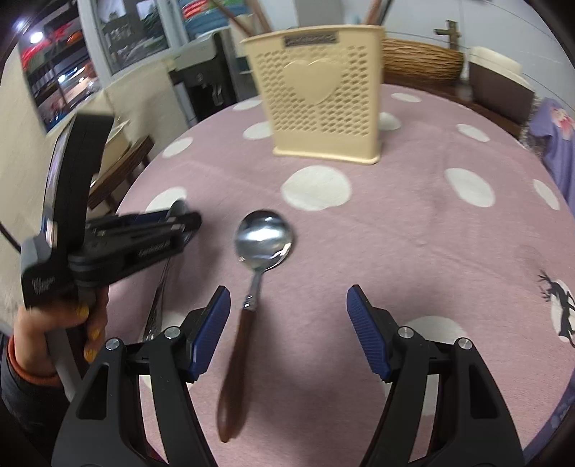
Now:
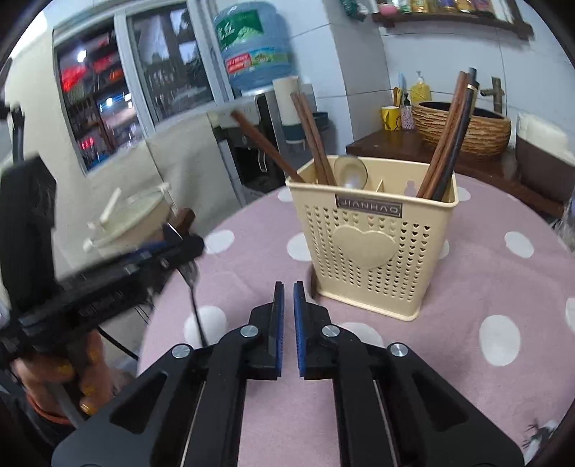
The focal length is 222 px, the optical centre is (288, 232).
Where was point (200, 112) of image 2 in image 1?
[156, 59]
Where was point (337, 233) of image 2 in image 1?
[286, 71]
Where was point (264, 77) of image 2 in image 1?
[220, 18]
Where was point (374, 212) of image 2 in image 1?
[315, 44]
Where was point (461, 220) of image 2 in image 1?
[412, 111]
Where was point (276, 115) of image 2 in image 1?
[231, 50]
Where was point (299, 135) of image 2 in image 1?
hidden
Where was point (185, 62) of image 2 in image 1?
[142, 17]
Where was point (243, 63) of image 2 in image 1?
[200, 8]
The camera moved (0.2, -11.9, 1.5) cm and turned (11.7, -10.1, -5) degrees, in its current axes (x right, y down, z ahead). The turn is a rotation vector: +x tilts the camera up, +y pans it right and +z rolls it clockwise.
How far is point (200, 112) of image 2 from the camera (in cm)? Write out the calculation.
Match in image 1: (156, 59)
Lens distortion: too large to triangulate
Depth ≈ 83.5 cm
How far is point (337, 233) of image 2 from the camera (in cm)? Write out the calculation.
Match in image 1: (286, 71)
Lens distortion: too large to triangulate
Depth ≈ 18.8 cm
